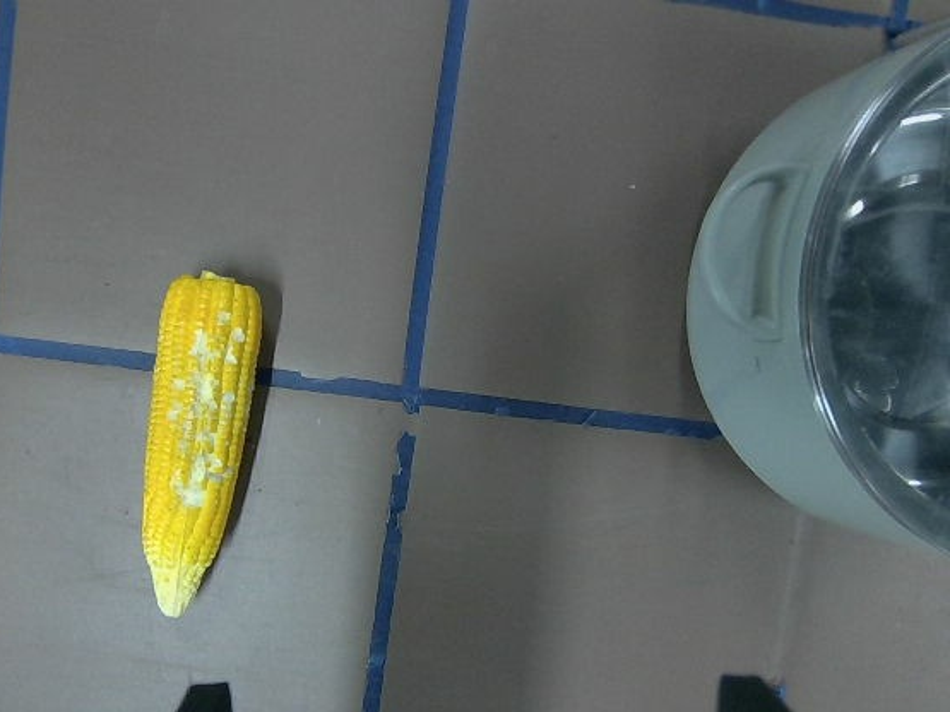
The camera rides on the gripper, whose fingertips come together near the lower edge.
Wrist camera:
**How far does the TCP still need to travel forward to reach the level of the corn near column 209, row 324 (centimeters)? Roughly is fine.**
About 24 centimeters along the axis.

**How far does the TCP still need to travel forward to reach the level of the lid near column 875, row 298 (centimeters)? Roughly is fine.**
About 26 centimeters along the axis.

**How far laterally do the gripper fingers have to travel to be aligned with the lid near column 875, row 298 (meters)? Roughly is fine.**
From here, 0.23 meters right.

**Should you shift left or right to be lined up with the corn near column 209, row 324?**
I'd say left.

